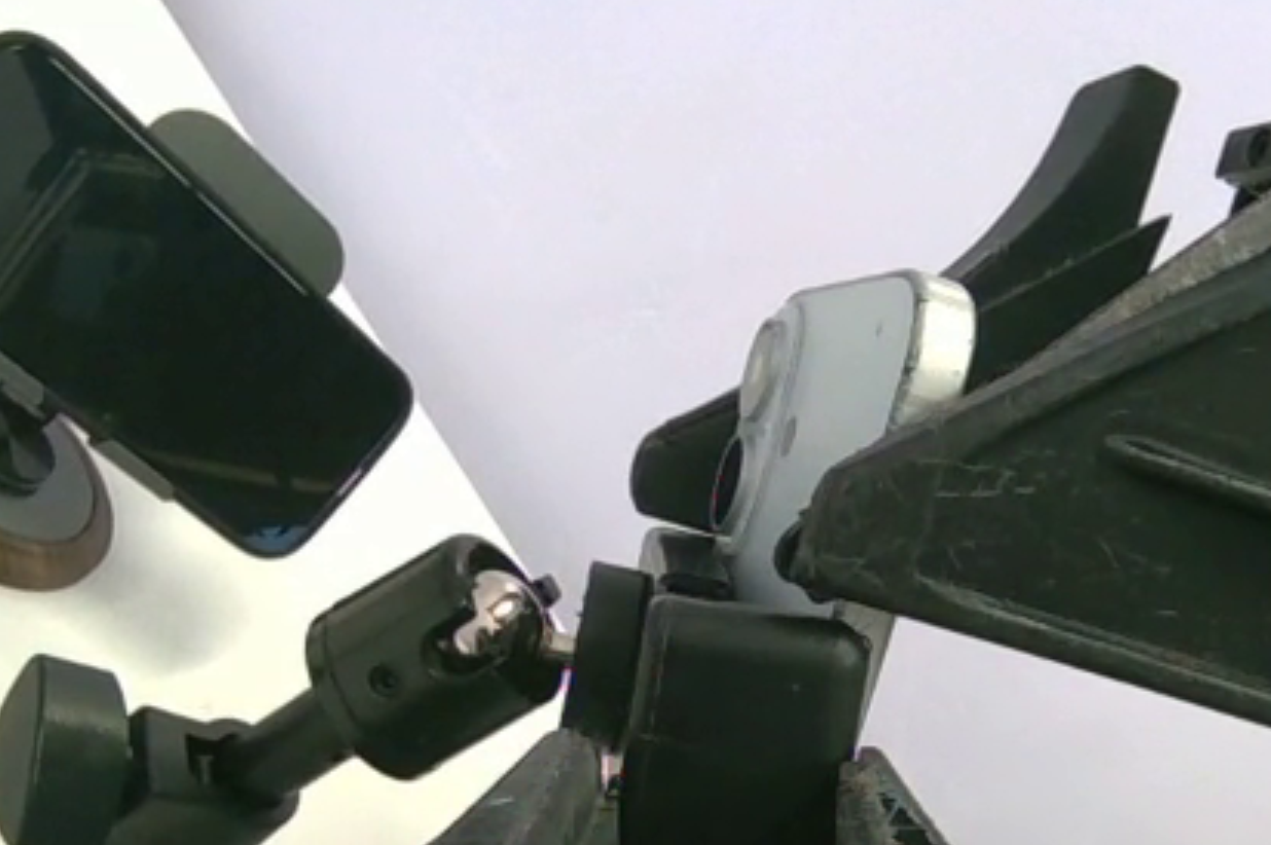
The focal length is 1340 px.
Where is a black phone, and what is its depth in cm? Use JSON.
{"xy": [16, 211], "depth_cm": 35.0}
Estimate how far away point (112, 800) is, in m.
0.188
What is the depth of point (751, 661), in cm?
13.9
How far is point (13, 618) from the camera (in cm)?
39.4
